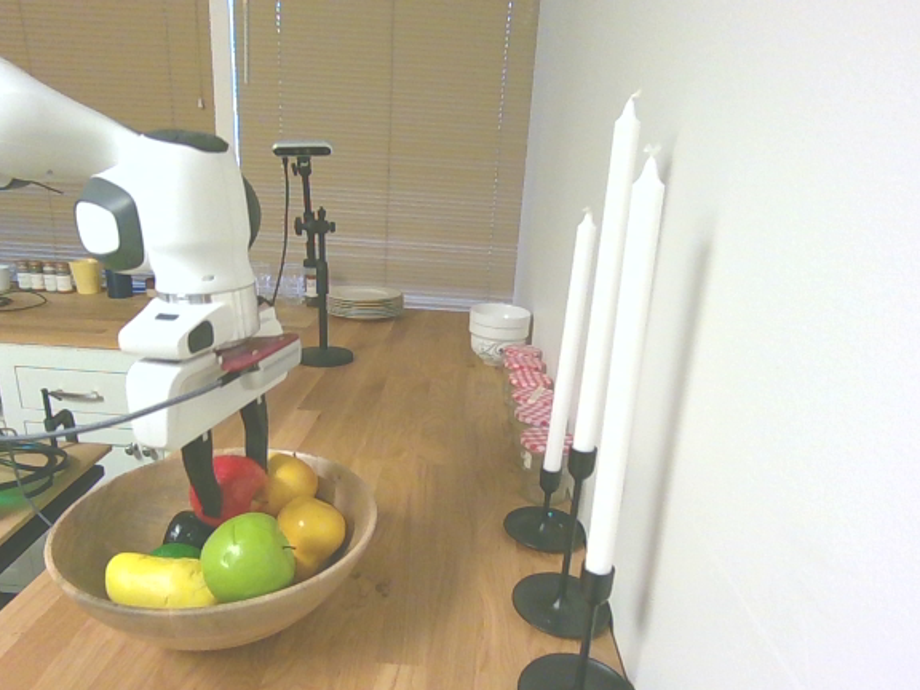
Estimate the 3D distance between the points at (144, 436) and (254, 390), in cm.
13.0
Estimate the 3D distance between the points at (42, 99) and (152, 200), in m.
0.26
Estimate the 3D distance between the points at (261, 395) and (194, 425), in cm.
11.1
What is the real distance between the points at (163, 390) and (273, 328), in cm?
16.6
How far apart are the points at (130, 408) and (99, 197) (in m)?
0.18
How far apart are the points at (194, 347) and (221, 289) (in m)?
0.06
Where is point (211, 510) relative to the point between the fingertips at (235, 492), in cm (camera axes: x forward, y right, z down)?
-3.7, -1.2, 1.0
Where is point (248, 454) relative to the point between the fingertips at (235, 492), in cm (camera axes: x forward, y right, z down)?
2.1, 0.7, -3.7
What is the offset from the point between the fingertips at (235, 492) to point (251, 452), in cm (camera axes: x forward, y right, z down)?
1.8, 1.1, -3.9
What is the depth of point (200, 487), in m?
0.59
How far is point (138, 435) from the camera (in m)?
0.52
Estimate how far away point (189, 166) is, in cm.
49.8
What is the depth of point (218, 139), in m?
0.52
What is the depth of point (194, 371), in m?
0.54
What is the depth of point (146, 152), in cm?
50.2
